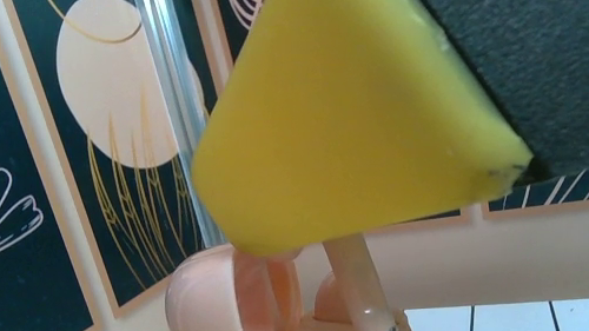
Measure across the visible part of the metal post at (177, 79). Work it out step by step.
True span ~ 5.7 cm
Opposite edges: (161, 84), (196, 74)
Span in pixels = sqrt((196 - 161)**2 + (84 - 74)**2) = 36 px
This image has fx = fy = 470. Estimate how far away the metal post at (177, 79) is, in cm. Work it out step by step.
Distance from the camera = focal length * true span / span in pixels = 470 * 5.7 / 36 = 74.4 cm
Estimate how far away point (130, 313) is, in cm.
62.6
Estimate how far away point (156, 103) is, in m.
0.728
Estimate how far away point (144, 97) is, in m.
0.708
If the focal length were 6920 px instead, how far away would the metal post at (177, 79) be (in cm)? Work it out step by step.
Distance from the camera = focal length * true span / span in pixels = 6920 * 5.7 / 36 = 1095.7 cm
